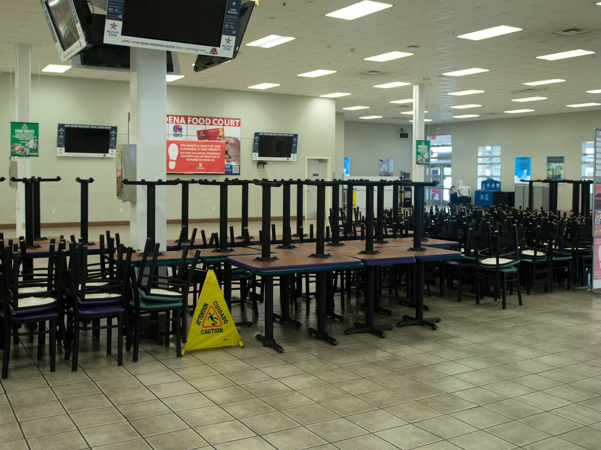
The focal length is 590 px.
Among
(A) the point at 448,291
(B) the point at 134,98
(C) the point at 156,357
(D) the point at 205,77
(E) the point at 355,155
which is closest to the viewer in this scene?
(C) the point at 156,357

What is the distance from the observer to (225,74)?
566 inches

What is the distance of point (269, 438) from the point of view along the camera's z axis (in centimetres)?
363

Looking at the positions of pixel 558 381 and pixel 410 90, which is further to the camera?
pixel 410 90

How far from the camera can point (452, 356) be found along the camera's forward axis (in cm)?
537

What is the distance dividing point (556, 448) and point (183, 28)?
4465 mm

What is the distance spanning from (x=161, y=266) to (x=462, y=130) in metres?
23.8

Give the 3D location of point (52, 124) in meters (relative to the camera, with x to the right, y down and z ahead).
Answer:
(-6.33, -2.57, 15.02)

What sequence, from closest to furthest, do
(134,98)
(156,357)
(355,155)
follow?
(156,357)
(134,98)
(355,155)

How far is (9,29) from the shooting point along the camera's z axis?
32.6 feet

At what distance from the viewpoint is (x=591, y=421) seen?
3.92 meters

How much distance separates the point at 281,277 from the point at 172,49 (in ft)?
8.13

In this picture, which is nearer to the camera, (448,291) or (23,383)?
(23,383)

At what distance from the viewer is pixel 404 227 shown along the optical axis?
9397mm

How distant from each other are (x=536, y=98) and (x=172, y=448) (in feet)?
58.6

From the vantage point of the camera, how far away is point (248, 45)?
441 inches

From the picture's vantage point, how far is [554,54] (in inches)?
465

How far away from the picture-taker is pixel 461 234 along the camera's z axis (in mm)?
8640

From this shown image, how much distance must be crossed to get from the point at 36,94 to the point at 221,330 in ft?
38.8

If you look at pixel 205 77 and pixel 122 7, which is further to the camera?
pixel 205 77

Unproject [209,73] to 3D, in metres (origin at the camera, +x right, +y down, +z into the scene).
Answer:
(-2.21, -3.69, 14.19)

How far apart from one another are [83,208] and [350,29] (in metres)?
5.59

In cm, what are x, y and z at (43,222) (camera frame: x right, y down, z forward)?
(-645, -7, 1489)
